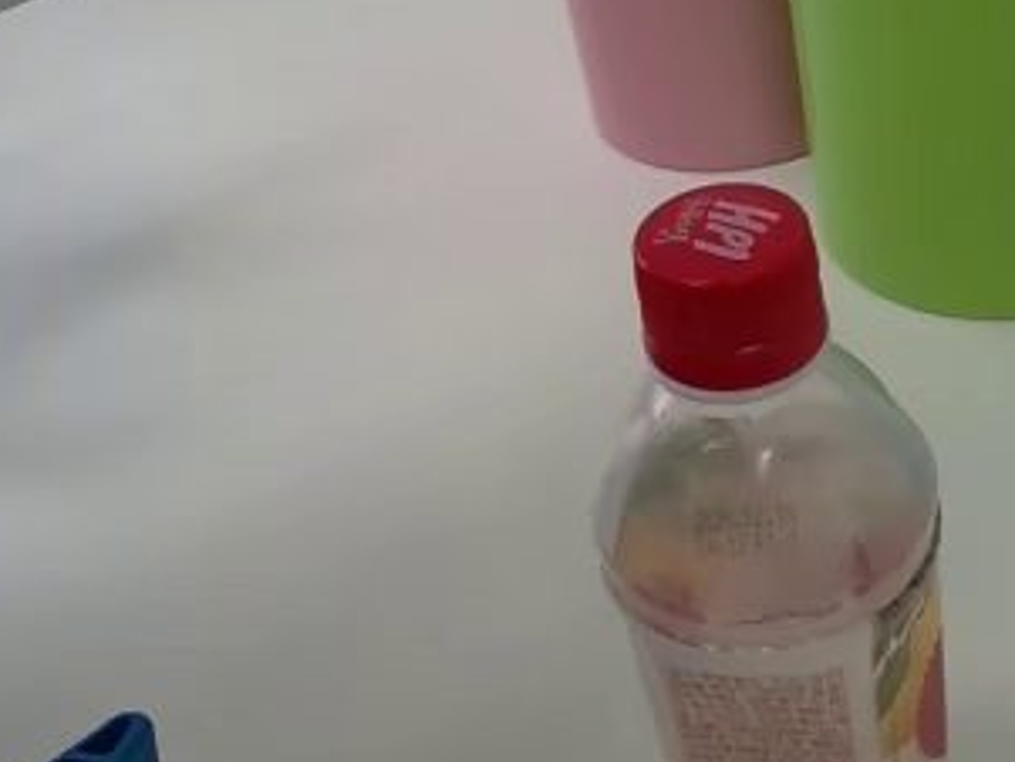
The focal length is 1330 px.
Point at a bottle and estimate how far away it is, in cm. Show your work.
Pixel: (770, 544)
Edges: (613, 596), (937, 584)
Span in the image = √((937 − 613)² + (596 − 584)²) = 324 px
True span ≈ 6.1 cm
Depth = focal length × true span ÷ span in the image = 1330 × 6.1 ÷ 324 = 25.0 cm
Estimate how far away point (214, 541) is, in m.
0.482
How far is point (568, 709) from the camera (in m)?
0.401
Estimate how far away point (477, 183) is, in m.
0.643
